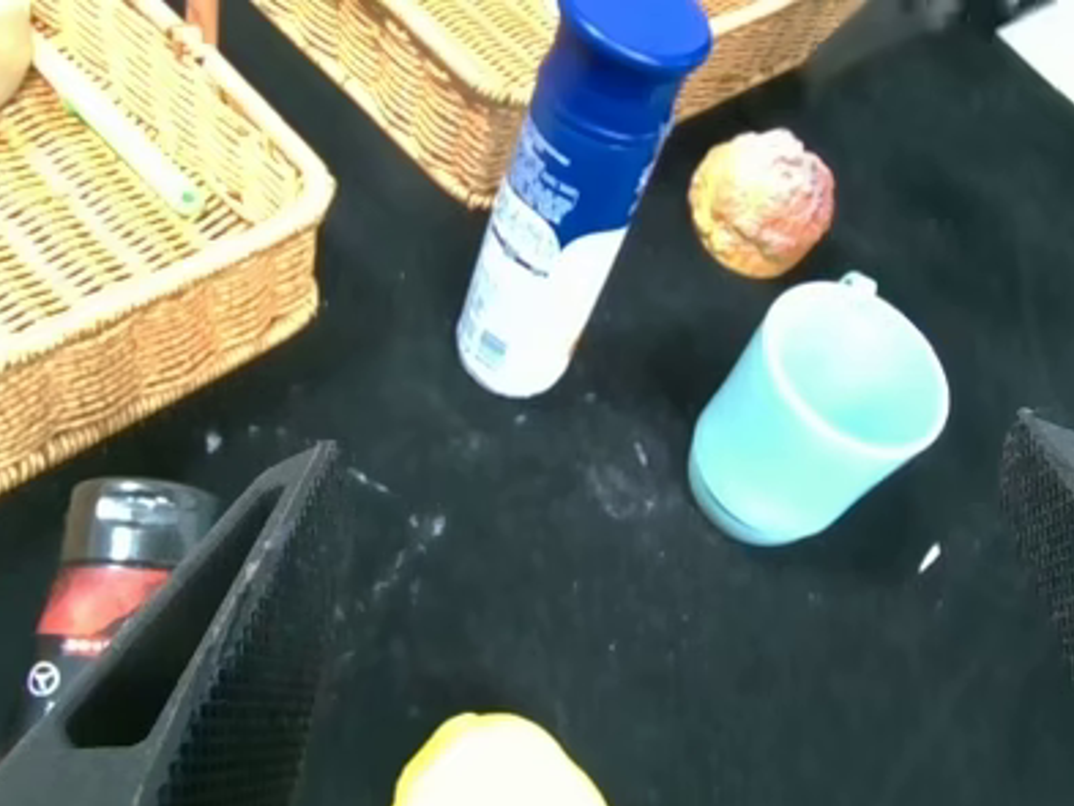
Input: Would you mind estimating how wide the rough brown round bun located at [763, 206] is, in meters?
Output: About 0.073 meters across.
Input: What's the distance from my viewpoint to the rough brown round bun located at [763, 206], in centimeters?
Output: Its depth is about 45.3 centimeters.
